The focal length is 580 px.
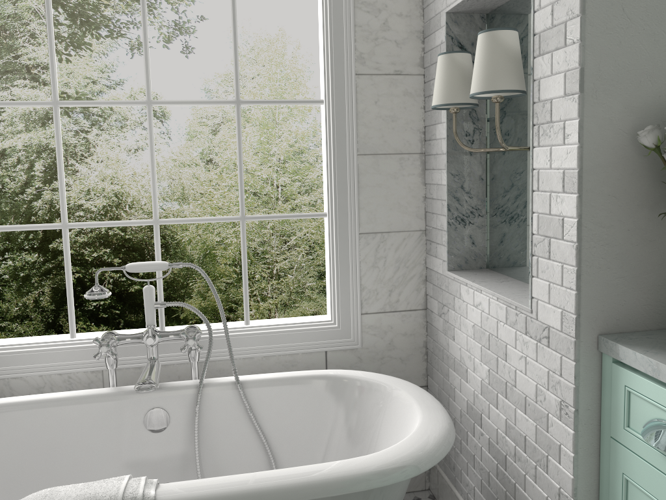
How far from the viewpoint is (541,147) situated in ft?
5.67

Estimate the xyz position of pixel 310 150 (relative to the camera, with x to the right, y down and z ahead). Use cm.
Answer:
(-30, -101, 773)

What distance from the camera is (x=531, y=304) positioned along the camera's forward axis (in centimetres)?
182

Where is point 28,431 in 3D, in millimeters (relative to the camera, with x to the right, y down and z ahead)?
(-1176, 795, 2224)

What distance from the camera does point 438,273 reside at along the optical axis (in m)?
2.63

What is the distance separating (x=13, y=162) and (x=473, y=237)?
6.49 metres

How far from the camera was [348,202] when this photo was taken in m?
2.68

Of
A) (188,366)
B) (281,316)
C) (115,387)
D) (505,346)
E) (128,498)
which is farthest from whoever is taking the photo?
(281,316)

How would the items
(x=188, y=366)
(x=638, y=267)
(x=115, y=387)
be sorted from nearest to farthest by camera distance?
(x=638, y=267) < (x=115, y=387) < (x=188, y=366)

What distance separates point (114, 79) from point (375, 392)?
6.19 meters

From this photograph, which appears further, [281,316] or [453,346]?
[281,316]

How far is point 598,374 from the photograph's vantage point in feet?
5.32

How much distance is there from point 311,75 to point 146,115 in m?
2.19

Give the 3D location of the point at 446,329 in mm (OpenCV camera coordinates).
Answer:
(503, 460, 2554)

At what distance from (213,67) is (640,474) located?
22.7 feet

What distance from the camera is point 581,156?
5.07ft

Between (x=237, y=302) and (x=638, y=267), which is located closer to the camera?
(x=638, y=267)

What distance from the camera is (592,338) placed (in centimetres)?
161

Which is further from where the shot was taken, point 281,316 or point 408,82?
point 281,316

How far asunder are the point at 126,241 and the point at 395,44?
5.69m

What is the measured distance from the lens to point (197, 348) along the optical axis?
2.34 meters

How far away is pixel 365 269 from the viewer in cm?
272

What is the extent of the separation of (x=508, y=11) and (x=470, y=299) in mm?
1134
